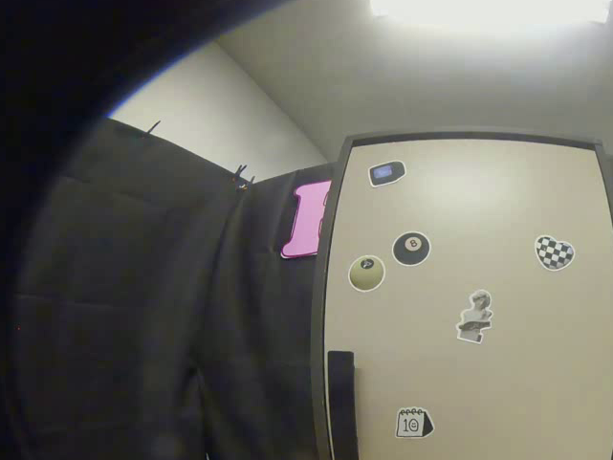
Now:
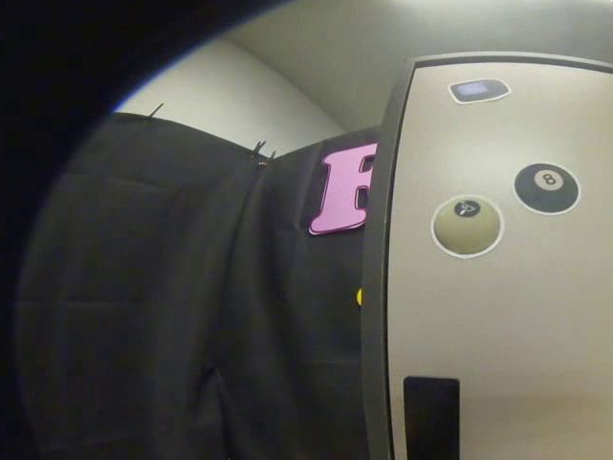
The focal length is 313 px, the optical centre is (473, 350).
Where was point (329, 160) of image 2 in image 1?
[299, 191]
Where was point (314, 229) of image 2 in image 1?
[284, 253]
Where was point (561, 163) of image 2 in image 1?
[423, 230]
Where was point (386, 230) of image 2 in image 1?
[325, 276]
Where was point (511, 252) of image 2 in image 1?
[388, 288]
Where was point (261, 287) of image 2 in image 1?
[239, 299]
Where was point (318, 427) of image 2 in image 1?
[283, 420]
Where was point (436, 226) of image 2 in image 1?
[350, 273]
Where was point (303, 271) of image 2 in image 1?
[274, 287]
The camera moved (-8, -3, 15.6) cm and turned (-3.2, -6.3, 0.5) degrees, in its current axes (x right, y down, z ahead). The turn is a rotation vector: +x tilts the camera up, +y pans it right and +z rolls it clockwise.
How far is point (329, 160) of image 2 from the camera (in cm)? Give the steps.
Same point in image 1: (299, 191)
Lens distortion: too large to triangulate
Depth by eye ≈ 69.7 cm
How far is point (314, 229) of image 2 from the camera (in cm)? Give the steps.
Same point in image 1: (284, 253)
Lens distortion: too large to triangulate
Depth by eye ≈ 70.8 cm
